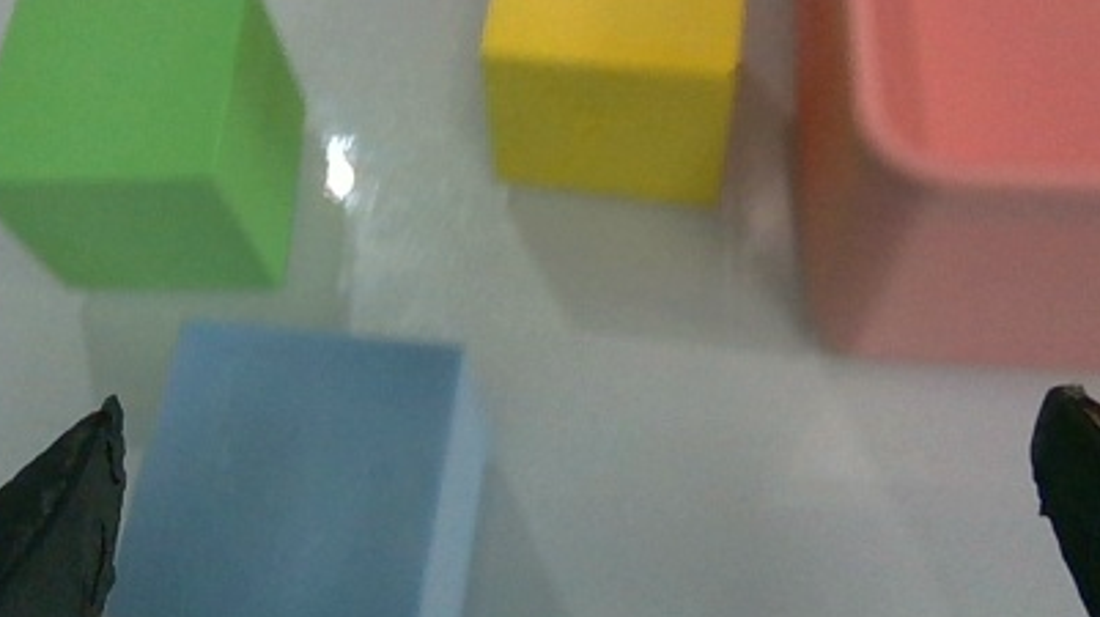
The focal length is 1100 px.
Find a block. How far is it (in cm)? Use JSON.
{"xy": [615, 17], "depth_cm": 25.7}
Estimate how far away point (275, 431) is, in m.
0.213
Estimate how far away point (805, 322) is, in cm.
28.1
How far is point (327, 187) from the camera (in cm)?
31.7
